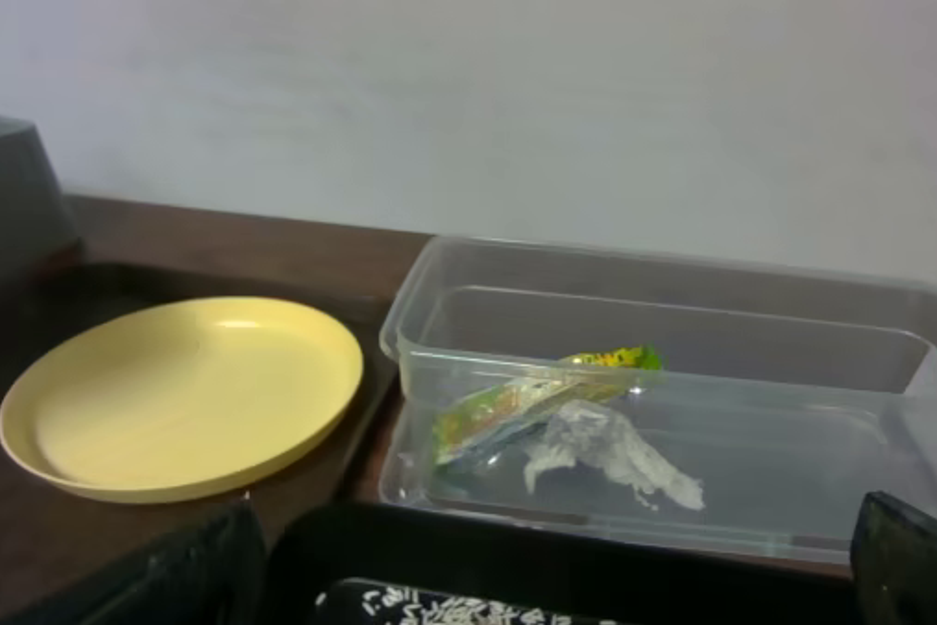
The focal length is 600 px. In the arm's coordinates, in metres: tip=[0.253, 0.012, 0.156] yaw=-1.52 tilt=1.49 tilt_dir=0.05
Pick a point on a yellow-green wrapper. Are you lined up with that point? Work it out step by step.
Yellow-green wrapper: pixel (535, 392)
Spot straight below the gripper: below the image
Error right in the image ~ 0.000 m
Error up in the image ~ 0.164 m
Image right, in the arm's axes = (cos(yaw), sin(yaw)) = (cos(-1.52), sin(-1.52)) = (0.051, -0.999)
Image up, in the arm's axes = (-sin(yaw), cos(yaw)) = (0.999, 0.051)
Move = error right * image right + error up * image up = 0.000 * (0.051, -0.999) + 0.164 * (0.999, 0.051) = (0.164, 0.008) m
New position = tip + move = (0.253, 0.012) + (0.164, 0.008) = (0.417, 0.020) m
Length of the move = sqrt(0.164**2 + 0.008**2) = 0.164 m
Lined up (within 0.02 m)? 0.164 >= 0.02, so no
